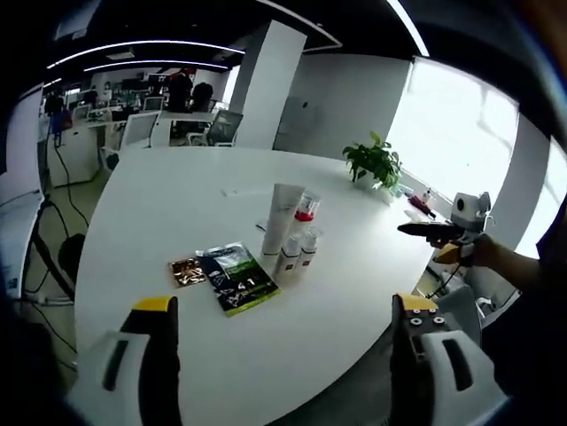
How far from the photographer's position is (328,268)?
437 mm

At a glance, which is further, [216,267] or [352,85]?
[352,85]

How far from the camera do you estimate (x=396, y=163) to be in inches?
41.12

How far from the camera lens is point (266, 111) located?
2.710 m

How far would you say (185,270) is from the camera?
31.3 centimetres

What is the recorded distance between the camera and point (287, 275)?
1.158ft

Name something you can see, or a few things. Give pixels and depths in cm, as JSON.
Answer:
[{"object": "white round table", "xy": [160, 204], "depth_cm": 45.1}, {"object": "potted plant", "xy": [374, 161], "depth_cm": 99.1}, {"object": "white column", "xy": [267, 84], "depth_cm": 242.3}, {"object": "small bronze packet", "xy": [187, 272], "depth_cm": 31.2}, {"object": "tall white tube", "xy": [282, 214], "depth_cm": 33.3}, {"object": "green sachet", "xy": [236, 277], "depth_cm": 33.8}]

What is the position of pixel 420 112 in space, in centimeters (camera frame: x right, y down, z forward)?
(180.7, -136.2, 177.4)

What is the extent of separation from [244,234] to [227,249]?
73mm

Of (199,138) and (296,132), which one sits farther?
(296,132)

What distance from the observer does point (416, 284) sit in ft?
1.495

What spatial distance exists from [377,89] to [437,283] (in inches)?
113.63

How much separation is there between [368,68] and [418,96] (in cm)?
96.8

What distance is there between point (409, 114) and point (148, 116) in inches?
120.74

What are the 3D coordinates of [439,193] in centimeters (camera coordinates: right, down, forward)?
(189.7, -23.7, 173.8)

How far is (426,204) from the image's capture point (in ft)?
4.137

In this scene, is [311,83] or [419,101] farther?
[311,83]

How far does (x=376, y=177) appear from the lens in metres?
1.011
